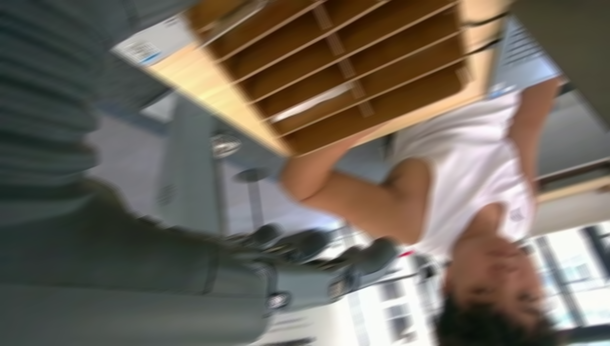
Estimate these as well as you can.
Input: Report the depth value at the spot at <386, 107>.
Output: 317 mm
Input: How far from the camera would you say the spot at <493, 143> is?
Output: 653 mm
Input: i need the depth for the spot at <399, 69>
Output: 291 mm
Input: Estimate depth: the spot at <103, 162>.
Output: 2073 mm
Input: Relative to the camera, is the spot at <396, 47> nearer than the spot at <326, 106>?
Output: yep
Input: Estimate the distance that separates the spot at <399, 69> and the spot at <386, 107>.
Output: 40 mm
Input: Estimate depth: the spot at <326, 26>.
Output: 253 mm
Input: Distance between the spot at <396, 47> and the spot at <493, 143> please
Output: 497 mm
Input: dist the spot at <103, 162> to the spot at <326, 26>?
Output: 2281 mm
